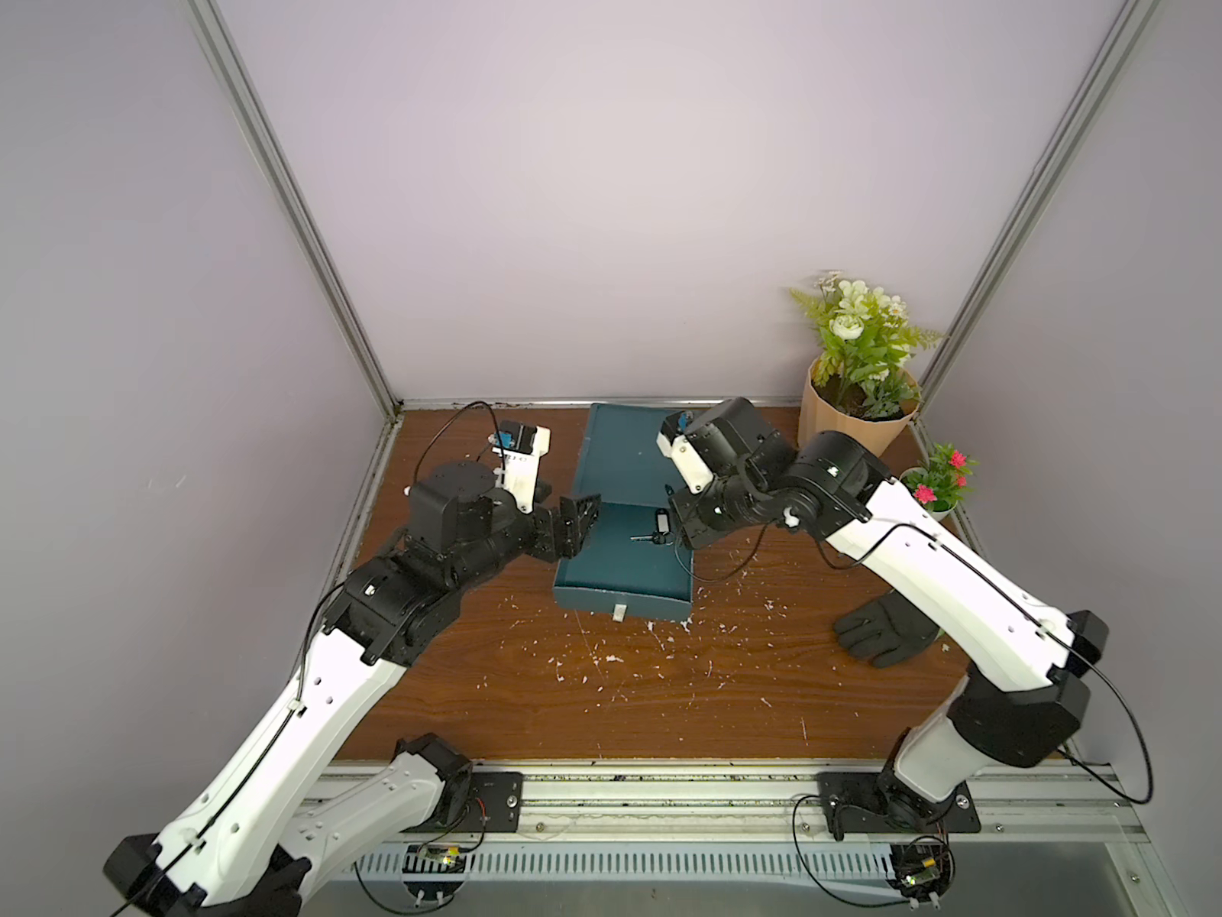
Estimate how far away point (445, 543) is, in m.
0.47
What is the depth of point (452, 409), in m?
1.27
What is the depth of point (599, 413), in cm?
91.7
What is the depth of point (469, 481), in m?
0.48
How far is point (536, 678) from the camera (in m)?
0.86
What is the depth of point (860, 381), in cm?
101.8
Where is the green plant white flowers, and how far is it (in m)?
(868, 335), 0.915 m
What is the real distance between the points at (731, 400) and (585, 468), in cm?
37.7
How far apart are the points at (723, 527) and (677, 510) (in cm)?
5.5
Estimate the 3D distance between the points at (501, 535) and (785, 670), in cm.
56.2
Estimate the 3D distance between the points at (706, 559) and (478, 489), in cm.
60.2
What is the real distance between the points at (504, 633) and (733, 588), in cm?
39.4
